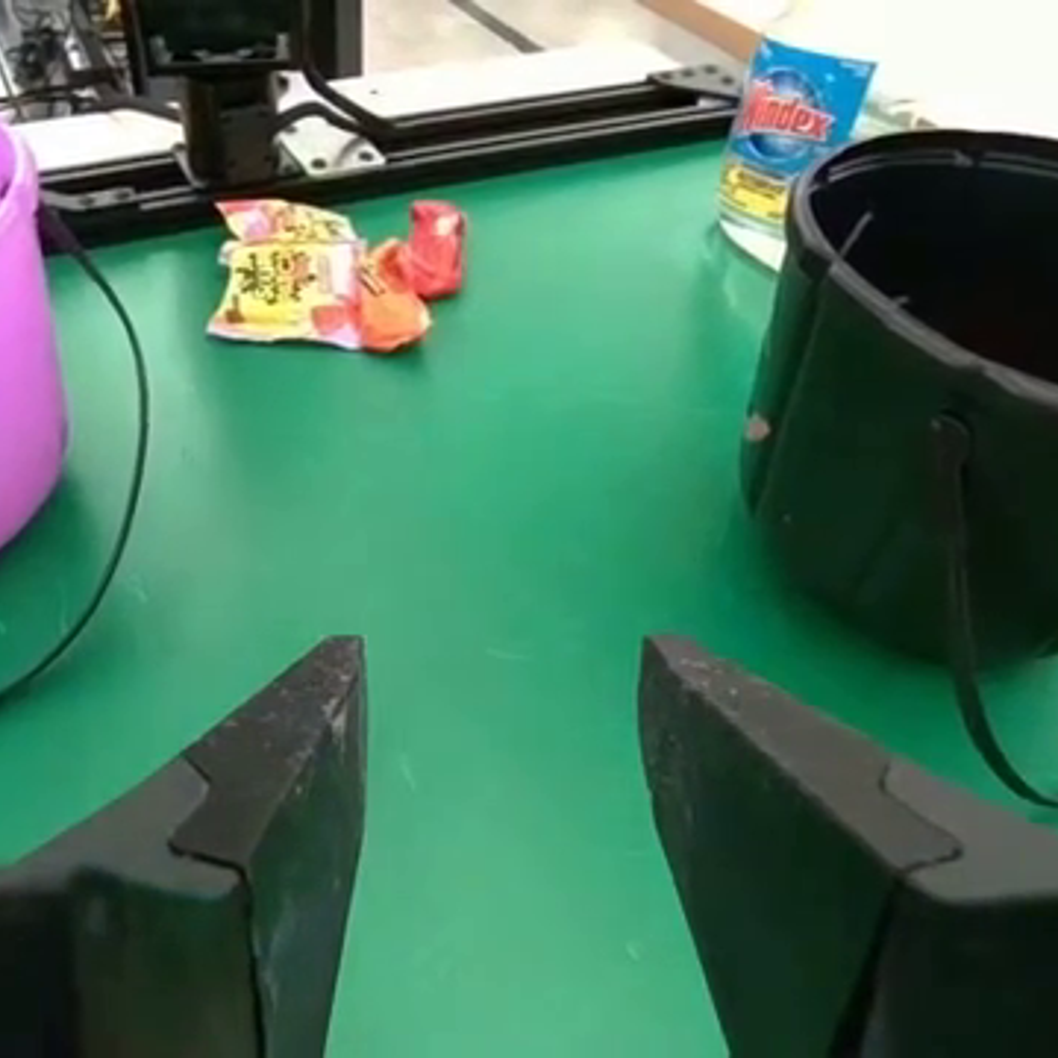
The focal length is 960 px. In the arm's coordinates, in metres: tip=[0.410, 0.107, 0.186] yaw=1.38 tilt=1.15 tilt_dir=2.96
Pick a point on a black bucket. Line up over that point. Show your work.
Black bucket: at (1056, 357)
Going straight down, the gripper lands: below the picture
Offset right in the picture ≈ 0.251 m
Offset up in the picture ≈ 0.257 m
Picture right, in the arm's axes = (cos(yaw), sin(yaw)) = (cos(1.38), sin(1.38)) = (0.190, 0.982)
Picture up, in the arm's axes = (-sin(yaw), cos(yaw)) = (-0.982, 0.190)
Move = offset right × picture right + offset up × picture up = 0.251 × (0.190, 0.982) + 0.257 × (-0.982, 0.190) = (-0.205, 0.295) m
Goal = tip + move = (0.410, 0.107) + (-0.205, 0.295) = (0.205, 0.402) m
Distance to move = √((-0.205)² + 0.295²) = 0.359 m
Lined up to begin with (within 0.02 m)? 0.359 ≥ 0.02, so no
